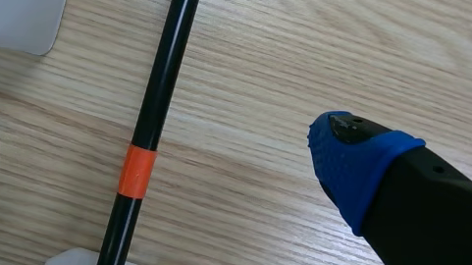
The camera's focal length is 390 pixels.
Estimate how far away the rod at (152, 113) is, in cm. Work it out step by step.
Actual size ≈ 1.1 cm
Opposite edges: (141, 110), (165, 117)
Size in the image = √((165 − 141)² + (117 − 110)²) = 25 px
Depth = focal length × actual size / size in the image = 390 × 1.1 / 25 = 17.2 cm
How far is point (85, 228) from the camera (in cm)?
18.9
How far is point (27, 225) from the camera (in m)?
0.186
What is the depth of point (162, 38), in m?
0.170
